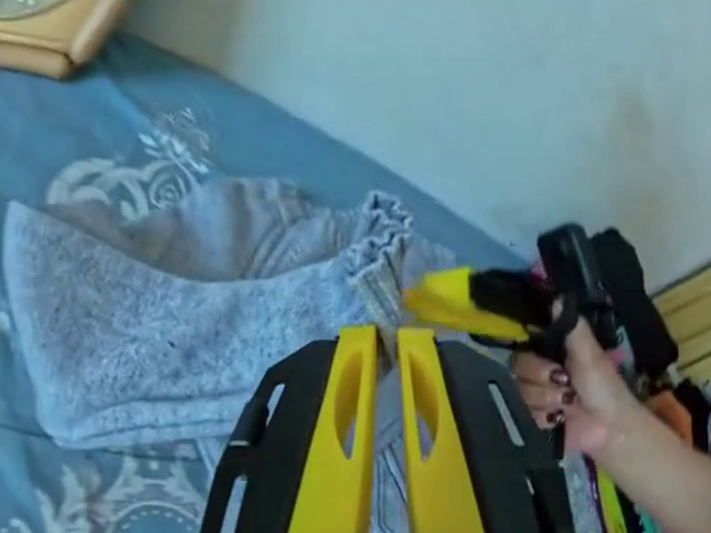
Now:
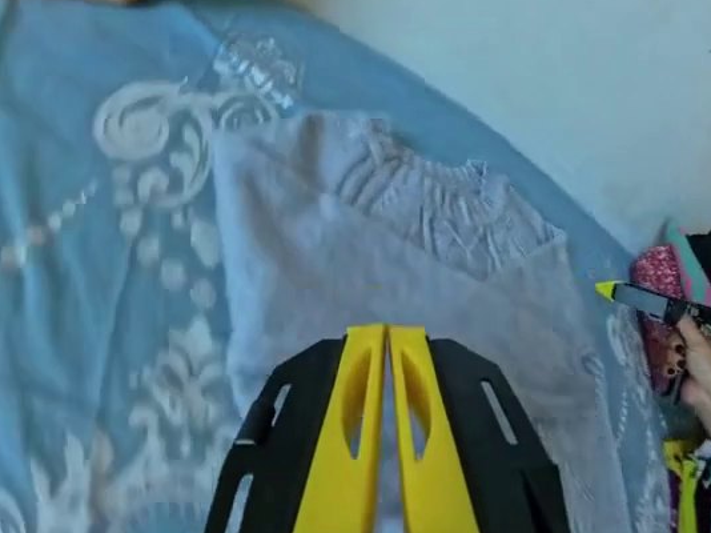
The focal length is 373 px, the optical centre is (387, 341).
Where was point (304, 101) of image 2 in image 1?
[217, 168]
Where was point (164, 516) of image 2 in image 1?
[145, 521]
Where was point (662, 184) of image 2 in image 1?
[549, 199]
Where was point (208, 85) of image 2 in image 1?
[137, 159]
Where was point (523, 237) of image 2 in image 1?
[415, 264]
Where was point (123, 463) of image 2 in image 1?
[108, 482]
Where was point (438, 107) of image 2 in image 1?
[337, 155]
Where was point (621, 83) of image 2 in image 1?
[502, 116]
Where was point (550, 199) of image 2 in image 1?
[444, 225]
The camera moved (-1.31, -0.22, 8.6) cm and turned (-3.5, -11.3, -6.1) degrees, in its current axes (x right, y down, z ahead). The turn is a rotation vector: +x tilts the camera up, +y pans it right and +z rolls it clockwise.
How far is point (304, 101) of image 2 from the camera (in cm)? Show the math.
Same point in image 1: (217, 168)
Lens distortion: too large to triangulate
Depth ~ 38.4 cm
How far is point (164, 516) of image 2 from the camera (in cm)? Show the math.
Same point in image 1: (145, 521)
Lens distortion: too large to triangulate
Depth ~ 20.1 cm
